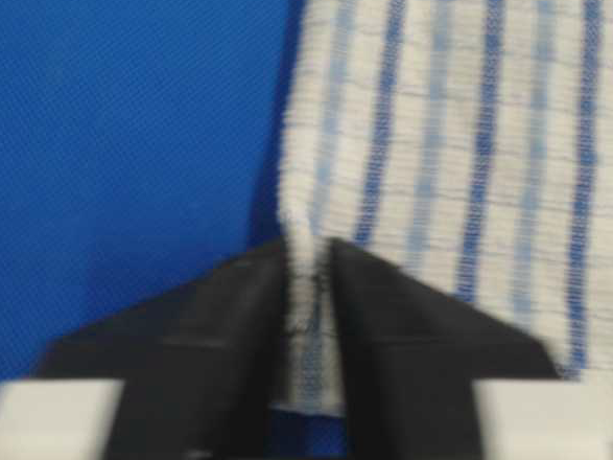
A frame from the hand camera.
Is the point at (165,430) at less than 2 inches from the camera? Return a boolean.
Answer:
False
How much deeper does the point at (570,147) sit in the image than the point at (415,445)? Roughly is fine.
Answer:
4 inches
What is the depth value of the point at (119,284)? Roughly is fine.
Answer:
6 inches
